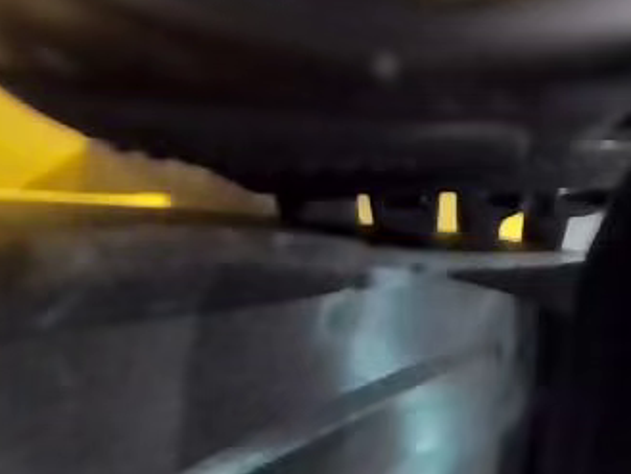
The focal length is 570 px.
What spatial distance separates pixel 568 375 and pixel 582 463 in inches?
0.39

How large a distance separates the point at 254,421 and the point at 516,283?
0.181ft

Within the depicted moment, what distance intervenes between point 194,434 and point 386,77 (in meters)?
0.076

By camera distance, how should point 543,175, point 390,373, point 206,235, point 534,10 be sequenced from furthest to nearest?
1. point 390,373
2. point 206,235
3. point 543,175
4. point 534,10

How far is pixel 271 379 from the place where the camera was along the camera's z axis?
11.0cm

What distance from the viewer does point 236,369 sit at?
0.106 metres

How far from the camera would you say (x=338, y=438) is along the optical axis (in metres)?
0.120

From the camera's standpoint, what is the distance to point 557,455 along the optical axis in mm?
65

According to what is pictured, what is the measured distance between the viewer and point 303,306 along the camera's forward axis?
11.0 cm

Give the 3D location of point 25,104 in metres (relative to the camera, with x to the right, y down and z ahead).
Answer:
(-0.031, -0.014, 0.072)

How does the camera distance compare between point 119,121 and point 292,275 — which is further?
point 292,275

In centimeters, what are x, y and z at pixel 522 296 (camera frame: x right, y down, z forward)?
(3.3, 1.0, 8.8)

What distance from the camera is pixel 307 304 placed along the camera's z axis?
4.35 inches

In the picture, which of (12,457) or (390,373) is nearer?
(12,457)

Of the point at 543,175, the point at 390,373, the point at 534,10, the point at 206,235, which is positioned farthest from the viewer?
the point at 390,373

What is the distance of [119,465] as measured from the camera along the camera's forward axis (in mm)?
100

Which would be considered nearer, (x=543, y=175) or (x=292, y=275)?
(x=543, y=175)

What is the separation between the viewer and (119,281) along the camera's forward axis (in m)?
0.090

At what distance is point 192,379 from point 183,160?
0.041 m

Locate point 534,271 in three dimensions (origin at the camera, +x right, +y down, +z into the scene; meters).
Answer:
(0.035, 0.005, 0.087)

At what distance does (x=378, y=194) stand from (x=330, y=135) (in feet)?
0.077

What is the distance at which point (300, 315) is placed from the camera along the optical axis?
0.362 feet

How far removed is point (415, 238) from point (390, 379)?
0.040m
